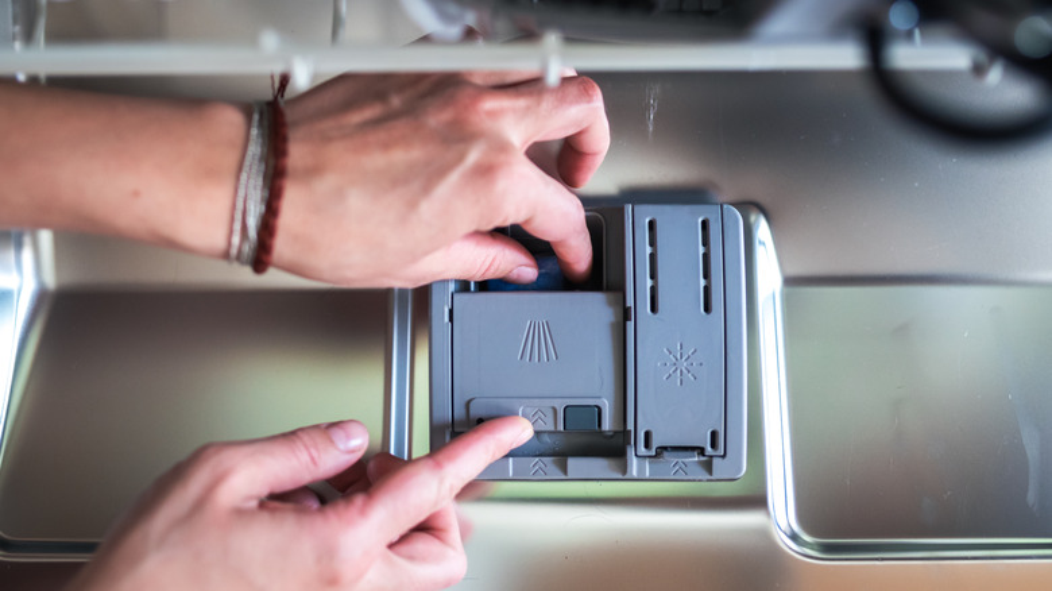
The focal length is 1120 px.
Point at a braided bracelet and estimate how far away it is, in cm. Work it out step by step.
Pixel: (260, 185)
Edges: (248, 265), (282, 74)
Span in the image = sqrt((282 - 248)^2 + (265 - 74)^2) = 194 px
Physical span ≈ 8.0 cm
Distance from the camera = focal length * physical span / span in the image = 1120 * 8.0 / 194 = 46.2 cm
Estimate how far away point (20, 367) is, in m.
0.637
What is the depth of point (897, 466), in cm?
61.4
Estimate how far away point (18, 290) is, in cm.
64.1
